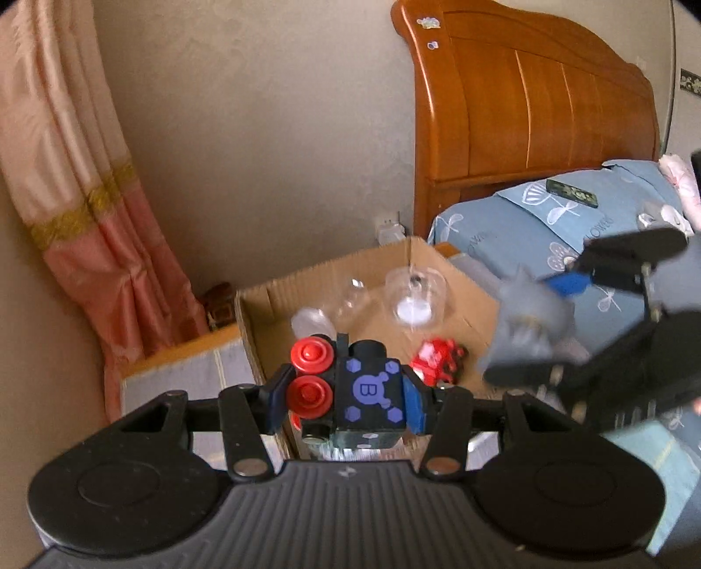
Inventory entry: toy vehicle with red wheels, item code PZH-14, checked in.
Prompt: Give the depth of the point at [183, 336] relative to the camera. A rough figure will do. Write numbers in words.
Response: Twenty-eight inches.

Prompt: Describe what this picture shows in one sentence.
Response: A black gripper holds a dark toy with red wheels over a cardboard box containing a few items, with a bed and a pink curtain in the background.

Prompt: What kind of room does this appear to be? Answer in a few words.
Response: A bedroom

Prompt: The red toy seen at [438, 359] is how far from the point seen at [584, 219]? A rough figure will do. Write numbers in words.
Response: Twenty-six inches.

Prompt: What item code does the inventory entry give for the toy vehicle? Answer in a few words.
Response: PZH-14

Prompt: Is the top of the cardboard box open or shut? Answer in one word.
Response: Open

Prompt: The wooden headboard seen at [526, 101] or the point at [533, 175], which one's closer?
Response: The wooden headboard seen at [526, 101].

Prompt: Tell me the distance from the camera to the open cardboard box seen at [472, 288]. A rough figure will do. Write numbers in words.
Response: Fourteen inches.

